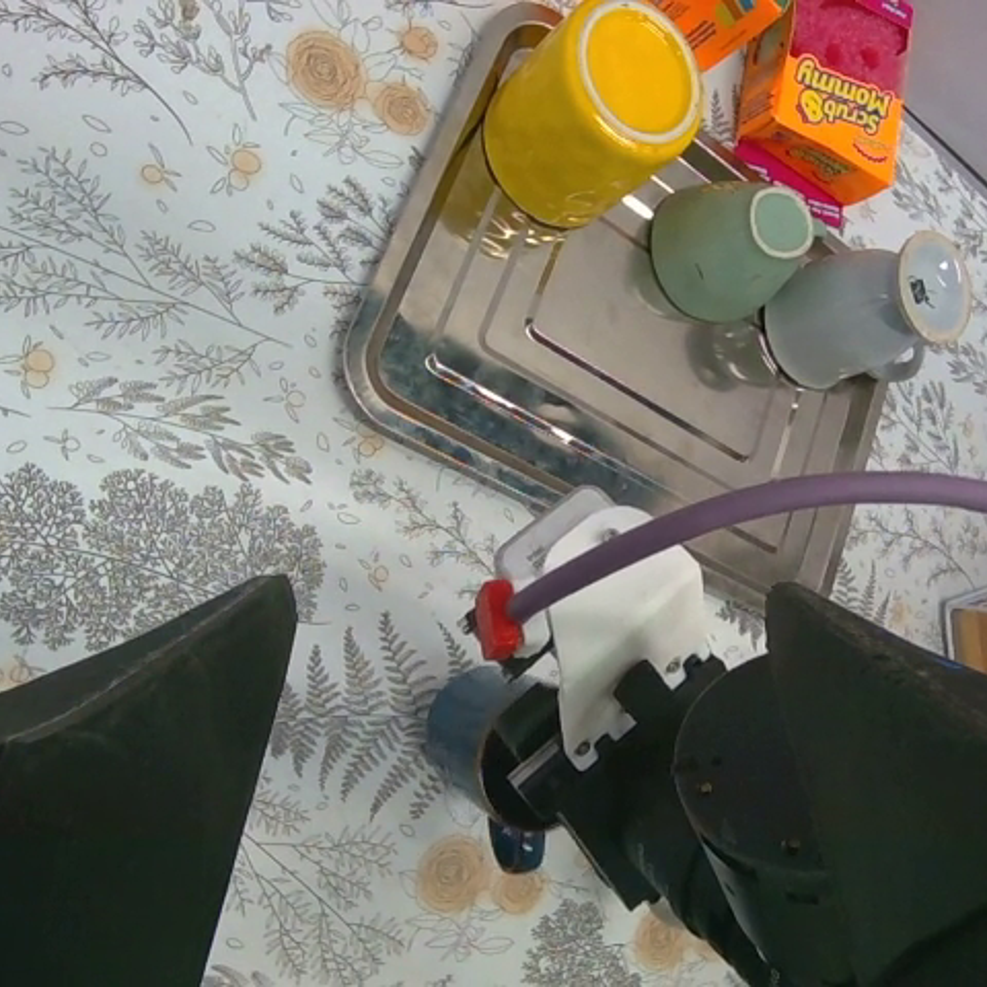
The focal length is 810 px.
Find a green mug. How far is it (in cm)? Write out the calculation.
Pixel: (726, 247)
Edges: (667, 298), (778, 188)
Size in the image = √((778 - 667)² + (298 - 188)²) = 156 px
True size ≈ 8.5 cm
Distance from the camera = focal length · true size / size in the image = 810 · 8.5 / 156 = 44.1 cm
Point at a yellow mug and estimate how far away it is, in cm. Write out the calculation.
Pixel: (593, 107)
Edges: (531, 53), (653, 175)
Size in the image = √((653 - 531)² + (175 - 53)²) = 173 px
True size ≈ 8.3 cm
Distance from the camera = focal length · true size / size in the image = 810 · 8.3 / 173 = 38.9 cm
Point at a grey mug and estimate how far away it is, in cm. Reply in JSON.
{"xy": [860, 311], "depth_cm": 47.3}
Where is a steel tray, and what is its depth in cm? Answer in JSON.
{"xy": [572, 371], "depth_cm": 45.8}
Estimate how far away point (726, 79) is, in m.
0.52
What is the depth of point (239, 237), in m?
0.38
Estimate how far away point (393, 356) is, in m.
0.41
